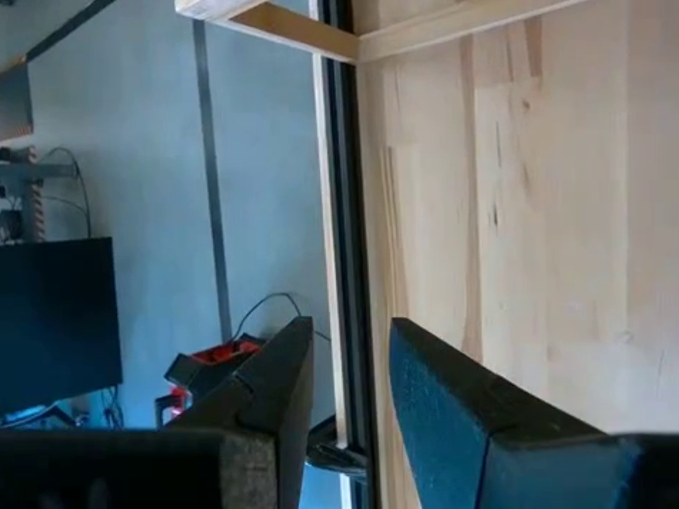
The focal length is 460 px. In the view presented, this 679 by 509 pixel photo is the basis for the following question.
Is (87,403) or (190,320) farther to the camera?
(87,403)

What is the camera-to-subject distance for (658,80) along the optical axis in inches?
10.20

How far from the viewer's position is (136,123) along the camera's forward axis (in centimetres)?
217.7

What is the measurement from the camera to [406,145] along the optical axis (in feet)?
1.169

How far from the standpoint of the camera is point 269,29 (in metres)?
0.287

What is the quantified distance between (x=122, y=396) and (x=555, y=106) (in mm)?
2856

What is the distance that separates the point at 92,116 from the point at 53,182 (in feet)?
2.057

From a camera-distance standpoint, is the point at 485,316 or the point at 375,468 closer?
the point at 485,316

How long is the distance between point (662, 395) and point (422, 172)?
205 mm

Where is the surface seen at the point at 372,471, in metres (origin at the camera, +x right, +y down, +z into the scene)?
(0.028, 0.188, 0.401)

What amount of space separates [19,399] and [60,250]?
2.502 ft

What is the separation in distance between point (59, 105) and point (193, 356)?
6.742 ft

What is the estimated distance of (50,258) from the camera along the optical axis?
226.4 centimetres

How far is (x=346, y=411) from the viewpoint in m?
0.410

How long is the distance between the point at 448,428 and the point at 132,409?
9.454 ft

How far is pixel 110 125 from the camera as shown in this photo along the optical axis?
2335mm

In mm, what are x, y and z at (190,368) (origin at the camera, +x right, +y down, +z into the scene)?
(-483, 369, 1473)

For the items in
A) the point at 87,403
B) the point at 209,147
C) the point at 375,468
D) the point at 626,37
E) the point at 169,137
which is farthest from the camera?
the point at 87,403

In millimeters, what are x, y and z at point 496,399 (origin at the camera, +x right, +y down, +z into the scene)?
(23, 21, 68)

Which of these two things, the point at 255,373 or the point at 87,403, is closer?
the point at 255,373

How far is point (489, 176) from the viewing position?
1.053 feet

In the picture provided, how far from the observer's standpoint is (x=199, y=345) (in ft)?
6.754

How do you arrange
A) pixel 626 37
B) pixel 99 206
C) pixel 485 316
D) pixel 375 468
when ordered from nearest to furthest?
pixel 626 37 → pixel 485 316 → pixel 375 468 → pixel 99 206
